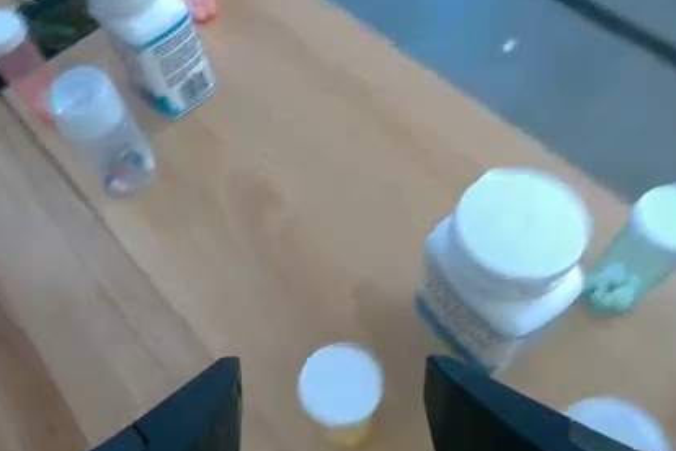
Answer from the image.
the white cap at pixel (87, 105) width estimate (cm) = 3.1
